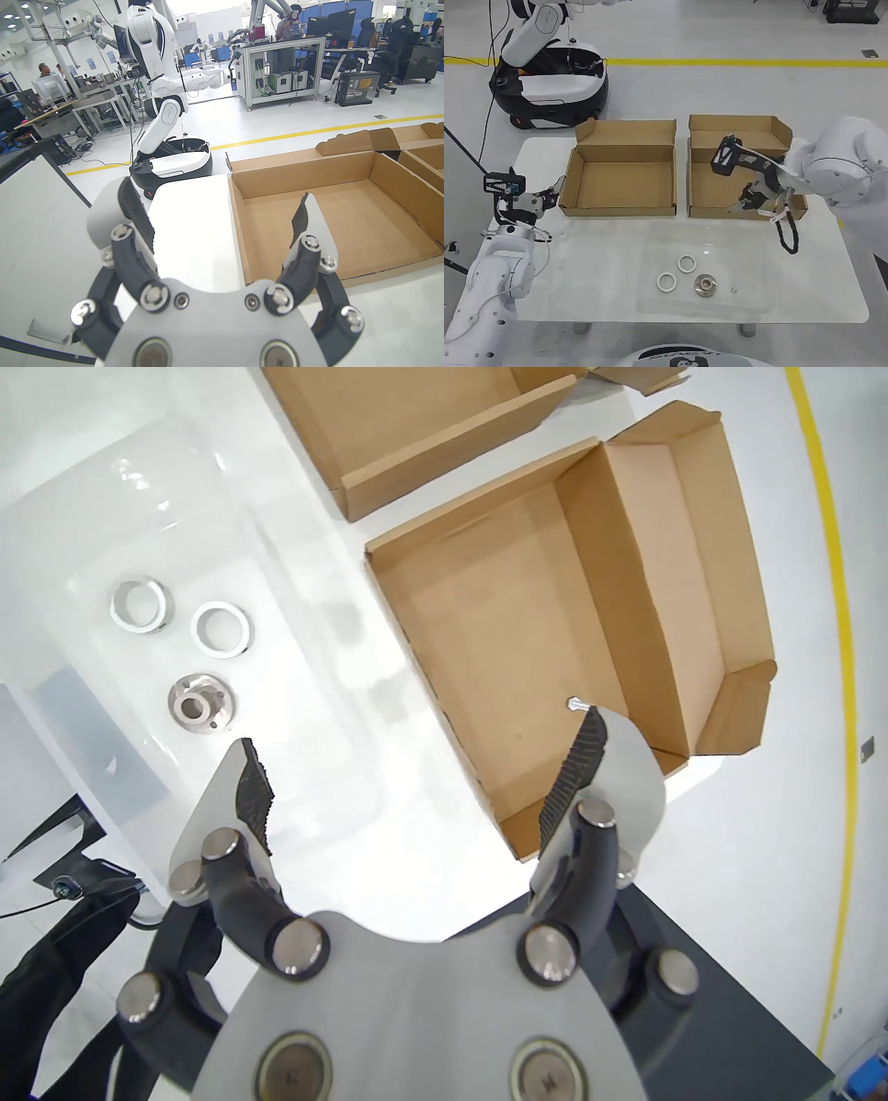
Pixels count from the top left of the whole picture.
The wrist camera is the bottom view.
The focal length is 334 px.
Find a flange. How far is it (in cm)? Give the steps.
Location: (202, 705)
Opposite edges: (202, 674), (202, 733)
Size in the image = 733 - 674 = 59 px
Actual size ≈ 5.5 cm
Distance from the camera = focal length × actual size / size in the image = 334 × 5.5 / 59 = 31.1 cm
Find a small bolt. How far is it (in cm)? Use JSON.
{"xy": [575, 705], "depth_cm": 36.0}
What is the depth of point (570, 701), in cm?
36.1
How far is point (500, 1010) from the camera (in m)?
0.050
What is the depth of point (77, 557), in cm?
26.6
